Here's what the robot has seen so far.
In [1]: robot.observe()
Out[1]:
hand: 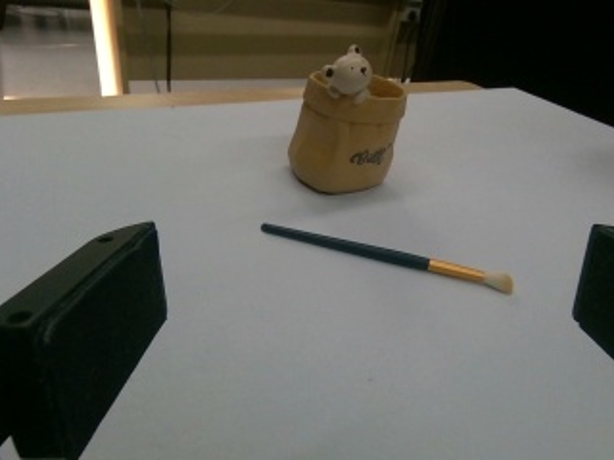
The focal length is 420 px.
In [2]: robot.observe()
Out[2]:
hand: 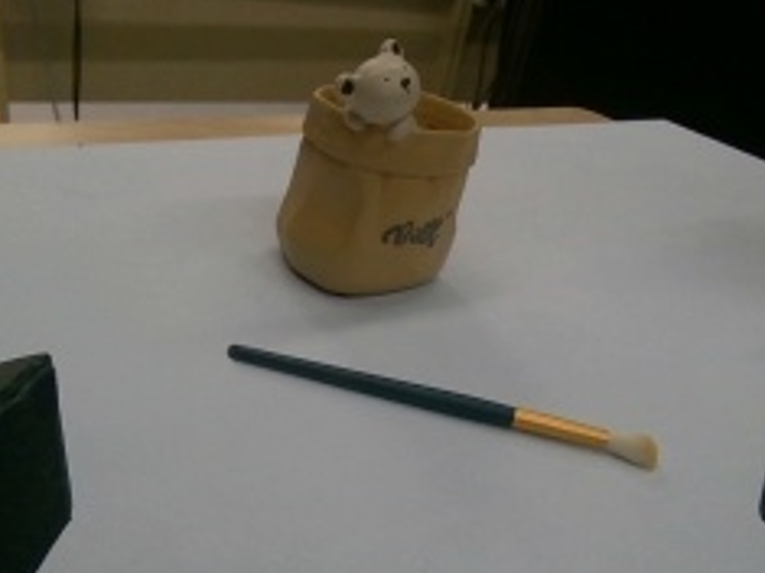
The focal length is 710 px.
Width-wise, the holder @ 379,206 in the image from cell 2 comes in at 7.3 centimeters.
